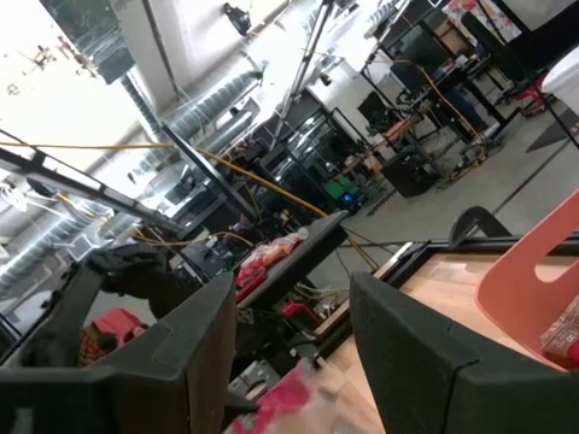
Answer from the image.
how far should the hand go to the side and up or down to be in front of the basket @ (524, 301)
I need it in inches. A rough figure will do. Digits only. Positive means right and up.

[8, -4]

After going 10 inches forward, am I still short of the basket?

No.

